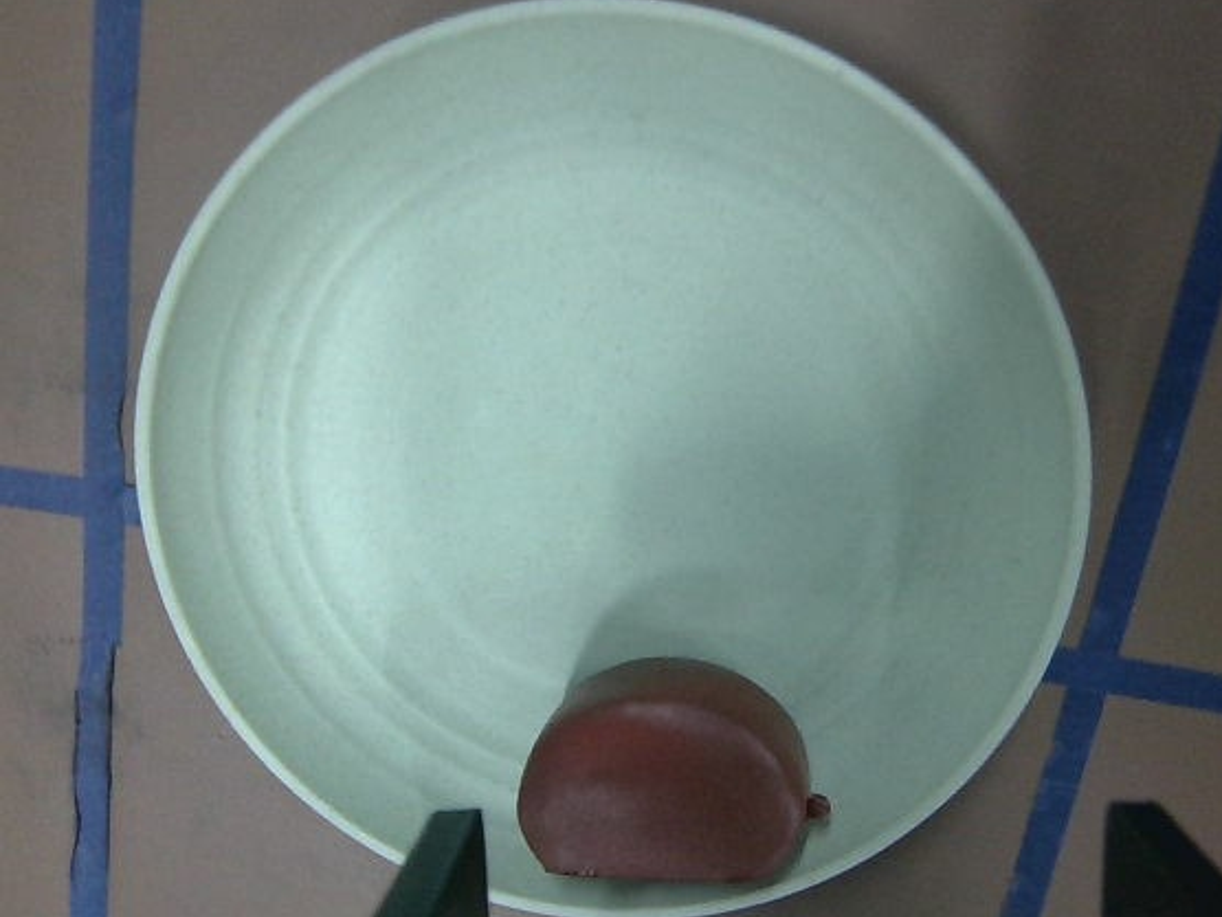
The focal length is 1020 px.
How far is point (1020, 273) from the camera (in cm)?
20.0
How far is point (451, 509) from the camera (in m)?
0.24
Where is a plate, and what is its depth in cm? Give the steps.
Location: (598, 335)
Opposite edges: (137, 458), (1086, 458)
Size in pixels = 1086 − 137 = 949 px
True size ≈ 19.7 cm
Distance = focal length × true size / size in pixels = 1020 × 19.7 / 949 = 21.2 cm
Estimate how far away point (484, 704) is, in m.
0.25
